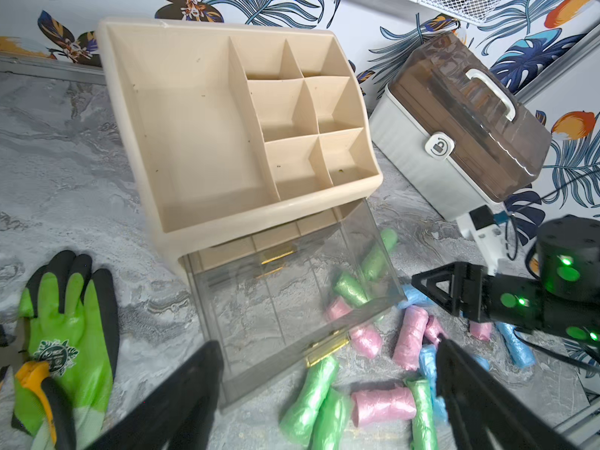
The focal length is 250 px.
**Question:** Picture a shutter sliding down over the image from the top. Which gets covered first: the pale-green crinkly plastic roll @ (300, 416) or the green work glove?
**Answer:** the green work glove

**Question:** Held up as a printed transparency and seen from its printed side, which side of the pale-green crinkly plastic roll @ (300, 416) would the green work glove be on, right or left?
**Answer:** left

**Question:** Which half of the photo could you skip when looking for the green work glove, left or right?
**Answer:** right

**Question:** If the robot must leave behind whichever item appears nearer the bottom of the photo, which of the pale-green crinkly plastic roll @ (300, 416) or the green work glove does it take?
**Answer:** the green work glove

